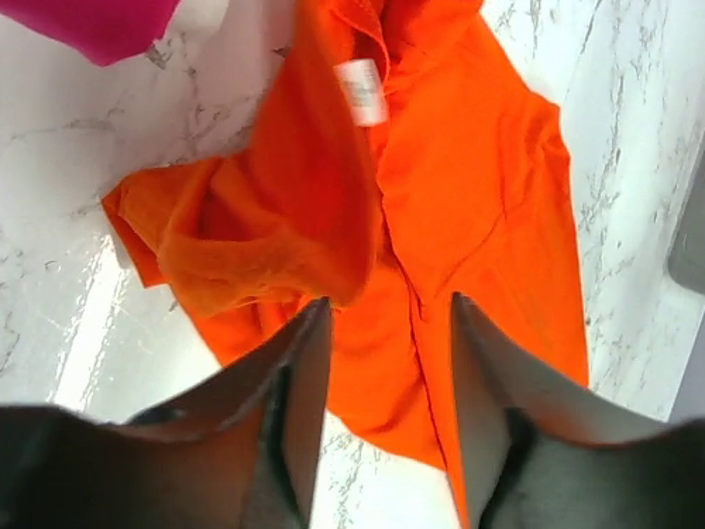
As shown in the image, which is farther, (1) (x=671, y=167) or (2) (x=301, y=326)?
(1) (x=671, y=167)

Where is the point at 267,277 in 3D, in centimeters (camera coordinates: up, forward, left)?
(-0.4, 19.2, 2.9)

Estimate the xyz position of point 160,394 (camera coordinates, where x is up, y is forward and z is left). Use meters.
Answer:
(-0.061, 0.270, 0.090)

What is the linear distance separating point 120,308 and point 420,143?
0.583 feet

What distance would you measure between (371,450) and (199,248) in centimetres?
23.1

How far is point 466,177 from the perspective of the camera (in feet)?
1.162

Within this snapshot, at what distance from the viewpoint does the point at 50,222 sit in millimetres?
222

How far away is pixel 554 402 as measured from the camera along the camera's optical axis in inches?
3.06

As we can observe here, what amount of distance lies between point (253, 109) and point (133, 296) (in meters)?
0.101

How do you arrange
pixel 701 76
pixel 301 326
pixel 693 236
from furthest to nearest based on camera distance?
pixel 693 236 > pixel 701 76 > pixel 301 326

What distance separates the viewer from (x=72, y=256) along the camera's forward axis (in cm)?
23.1

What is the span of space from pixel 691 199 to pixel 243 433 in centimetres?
69.5

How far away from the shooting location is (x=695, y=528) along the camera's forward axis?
0.033 meters

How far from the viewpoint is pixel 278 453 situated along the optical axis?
0.081 metres

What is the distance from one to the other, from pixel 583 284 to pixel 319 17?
0.389 metres

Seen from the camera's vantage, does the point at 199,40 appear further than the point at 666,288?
No

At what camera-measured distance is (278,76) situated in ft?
0.798

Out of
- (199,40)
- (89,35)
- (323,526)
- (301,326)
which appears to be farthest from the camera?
(323,526)

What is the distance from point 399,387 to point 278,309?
134mm

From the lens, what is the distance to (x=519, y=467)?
6.5 cm

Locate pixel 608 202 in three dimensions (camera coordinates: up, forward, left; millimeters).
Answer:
(58, 498, -240)

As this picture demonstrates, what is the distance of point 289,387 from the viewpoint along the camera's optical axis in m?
0.090

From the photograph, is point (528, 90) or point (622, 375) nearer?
point (528, 90)
